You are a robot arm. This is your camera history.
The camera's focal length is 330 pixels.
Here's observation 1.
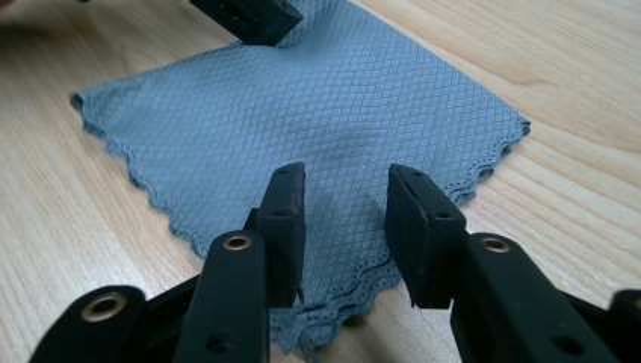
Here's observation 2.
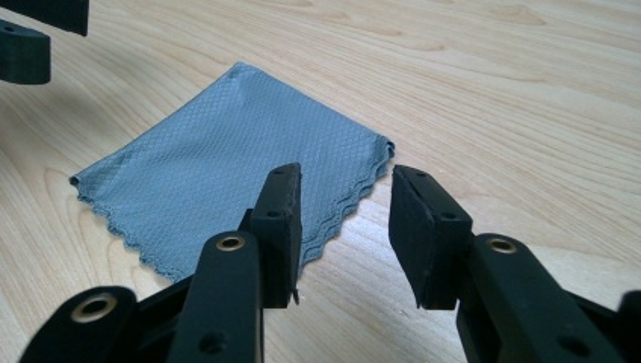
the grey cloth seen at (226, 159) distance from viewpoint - 18.2 cm
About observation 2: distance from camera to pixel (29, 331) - 14.0 cm
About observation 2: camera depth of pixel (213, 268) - 6.4 cm
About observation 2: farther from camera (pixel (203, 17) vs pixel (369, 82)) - pixel (203, 17)
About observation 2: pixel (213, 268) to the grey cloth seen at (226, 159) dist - 12.6 cm
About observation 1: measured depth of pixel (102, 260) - 10.7 cm
